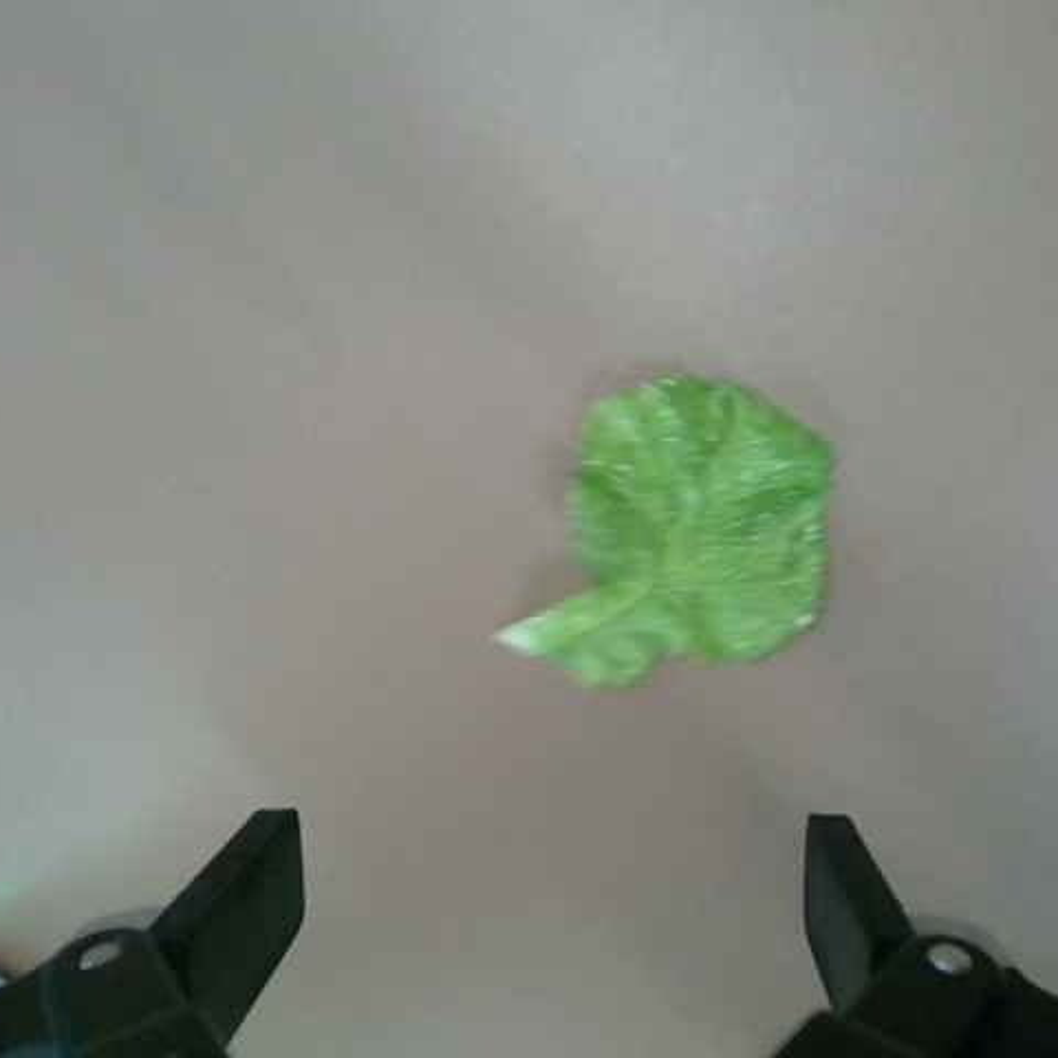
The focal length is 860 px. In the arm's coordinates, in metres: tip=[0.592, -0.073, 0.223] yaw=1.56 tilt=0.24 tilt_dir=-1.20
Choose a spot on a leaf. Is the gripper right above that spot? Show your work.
Leaf: pixel (691, 530)
Going straight down, the gripper lands at: (693, 592)
Offset right in the image: about -0.001 m
Offset up in the image: about 0.028 m
Image right, in the arm's axes = (cos(yaw), sin(yaw)) = (cos(1.56), sin(1.56)) = (0.011, 1.000)
Image up, in the arm's axes = (-sin(yaw), cos(yaw)) = (-1.000, 0.011)
Move = offset right * image right + offset up * image up = -0.001 * (0.011, 1.000) + 0.028 * (-1.000, 0.011) = (-0.028, -0.001) m
Target = tip + move = (0.592, -0.073) + (-0.028, -0.001) = (0.564, -0.074) m
Distance to move = sqrt((-0.028)^2 + (-0.001)^2) = 0.028 m
Lined up (within 0.02 m)? 0.028 >= 0.02, so no
